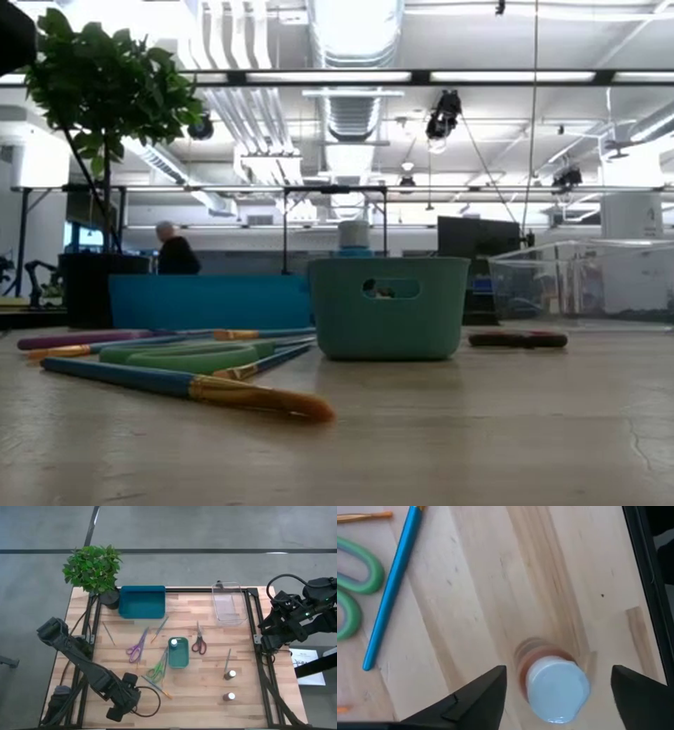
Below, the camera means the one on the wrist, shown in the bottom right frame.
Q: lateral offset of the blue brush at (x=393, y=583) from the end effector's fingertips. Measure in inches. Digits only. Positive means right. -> -4.8
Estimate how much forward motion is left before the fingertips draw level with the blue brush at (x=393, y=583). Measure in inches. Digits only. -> 3.0
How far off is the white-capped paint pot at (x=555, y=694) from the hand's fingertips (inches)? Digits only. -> 0.6
